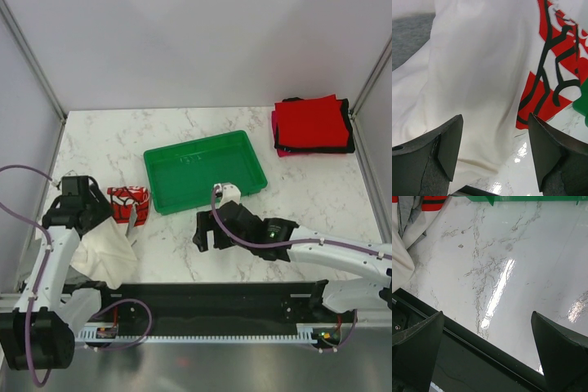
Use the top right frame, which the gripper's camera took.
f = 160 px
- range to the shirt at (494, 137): 19 cm
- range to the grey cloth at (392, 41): 20 cm
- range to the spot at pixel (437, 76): 17 cm
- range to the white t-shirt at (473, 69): 16 cm
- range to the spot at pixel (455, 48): 17 cm
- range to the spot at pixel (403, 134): 18 cm
